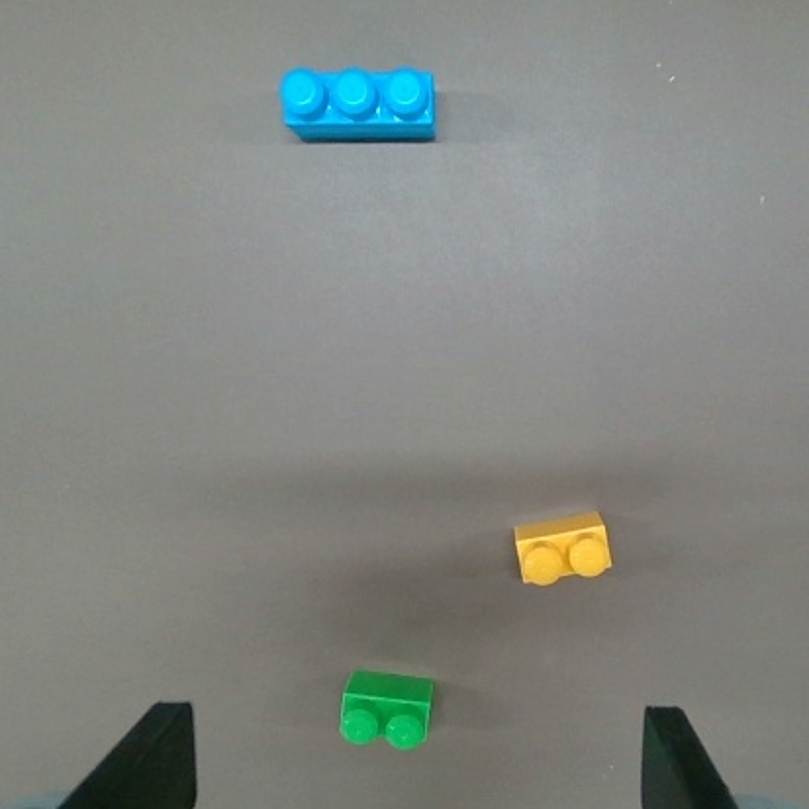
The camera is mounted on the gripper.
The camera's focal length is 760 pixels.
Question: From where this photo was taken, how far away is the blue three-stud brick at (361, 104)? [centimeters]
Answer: Approximately 46.5 centimeters.

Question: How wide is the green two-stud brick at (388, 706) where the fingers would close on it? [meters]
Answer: That'd be about 0.046 meters.

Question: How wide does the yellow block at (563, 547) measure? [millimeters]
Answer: 41 millimeters wide.

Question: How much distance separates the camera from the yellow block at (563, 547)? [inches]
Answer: About 20.2 inches from the camera.

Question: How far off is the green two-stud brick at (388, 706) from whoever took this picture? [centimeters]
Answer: Around 53.8 centimeters.

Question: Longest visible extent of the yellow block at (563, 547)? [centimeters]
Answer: 6.0 centimeters, roughly.

